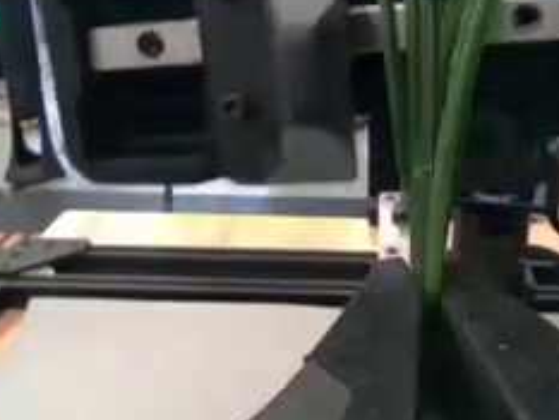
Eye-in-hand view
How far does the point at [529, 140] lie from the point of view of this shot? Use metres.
Looking through the camera, the point at [529, 140] is about 0.166 metres away.

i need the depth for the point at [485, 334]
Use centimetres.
The point at [485, 334] has a depth from the camera of 8.0 centimetres.

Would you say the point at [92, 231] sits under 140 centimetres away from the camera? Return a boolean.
true

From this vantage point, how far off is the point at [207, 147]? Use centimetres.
Measured from the camera, the point at [207, 147] is 17.0 centimetres away.

